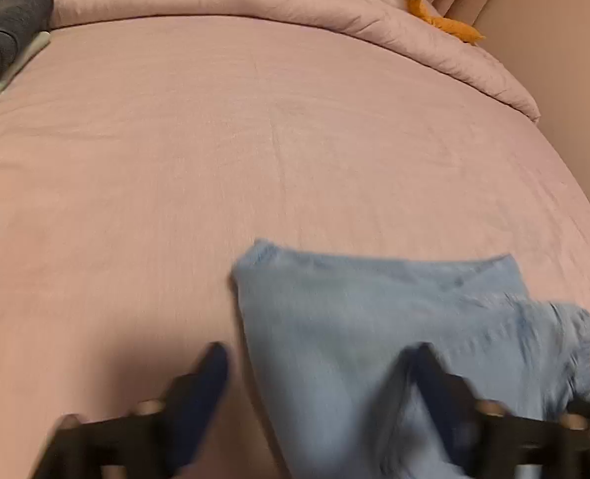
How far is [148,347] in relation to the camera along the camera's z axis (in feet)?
0.439

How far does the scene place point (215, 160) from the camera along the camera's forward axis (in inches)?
8.46

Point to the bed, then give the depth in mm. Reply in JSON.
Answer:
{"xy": [225, 142], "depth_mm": 229}

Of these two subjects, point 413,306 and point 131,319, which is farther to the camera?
point 413,306

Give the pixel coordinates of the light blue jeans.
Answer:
[364, 350]

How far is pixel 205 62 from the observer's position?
0.983 ft

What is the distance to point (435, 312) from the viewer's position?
163 mm

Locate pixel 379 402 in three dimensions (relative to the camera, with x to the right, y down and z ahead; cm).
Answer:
(3.5, 7.0, 11.5)

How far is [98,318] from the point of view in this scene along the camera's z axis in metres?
0.134

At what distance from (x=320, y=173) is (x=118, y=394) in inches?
7.96

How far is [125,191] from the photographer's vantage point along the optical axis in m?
0.180

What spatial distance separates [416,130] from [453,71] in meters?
0.409

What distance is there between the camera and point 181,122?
0.757 ft

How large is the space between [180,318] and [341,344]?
0.083m

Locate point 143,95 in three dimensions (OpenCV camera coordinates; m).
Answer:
(-0.145, -0.139, 0.242)

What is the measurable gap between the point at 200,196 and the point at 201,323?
8.5cm

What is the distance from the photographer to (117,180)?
18.4cm

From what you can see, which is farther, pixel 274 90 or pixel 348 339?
pixel 274 90

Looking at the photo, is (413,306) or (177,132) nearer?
(413,306)
